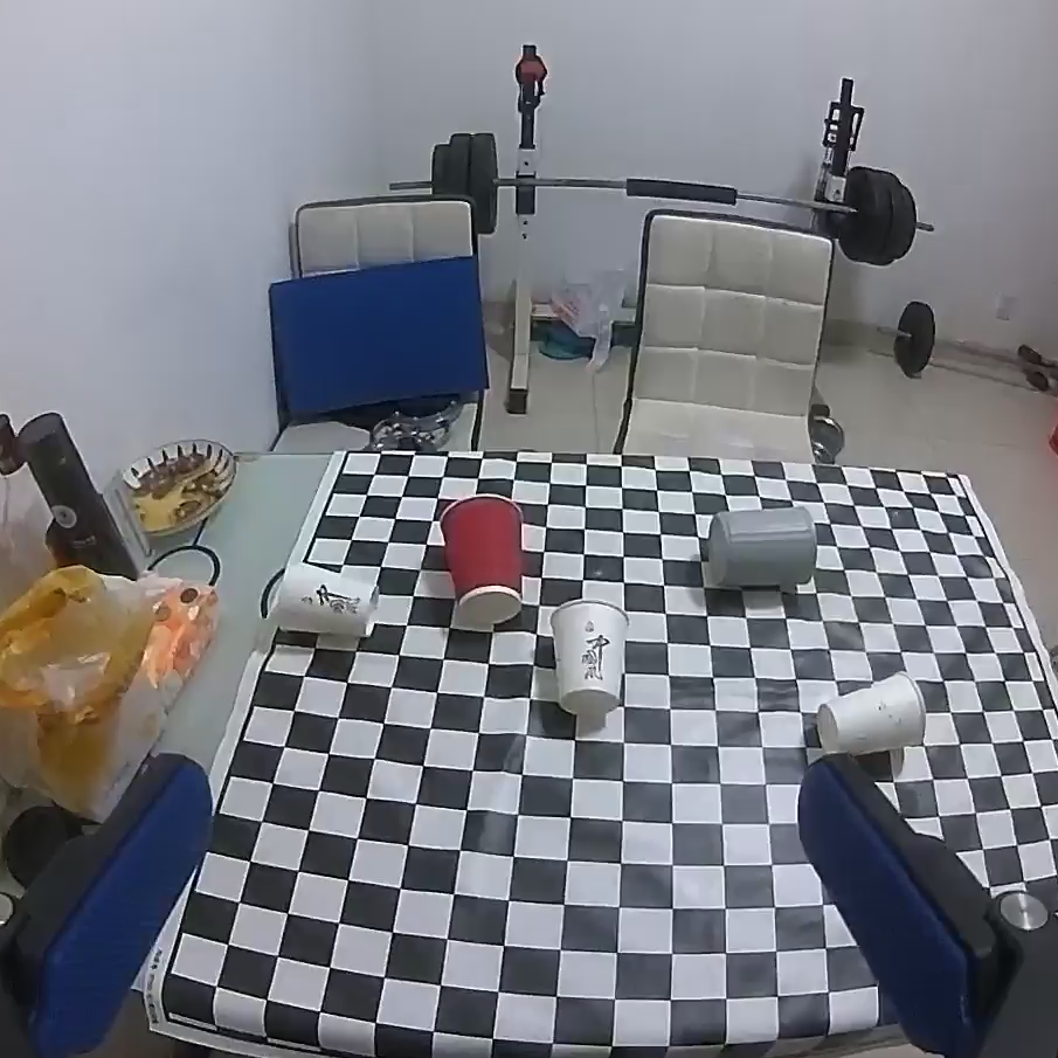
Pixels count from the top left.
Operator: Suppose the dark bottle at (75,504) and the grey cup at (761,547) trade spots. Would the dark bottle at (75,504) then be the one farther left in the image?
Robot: no
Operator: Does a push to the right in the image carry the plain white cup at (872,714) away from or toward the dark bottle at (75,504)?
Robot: away from
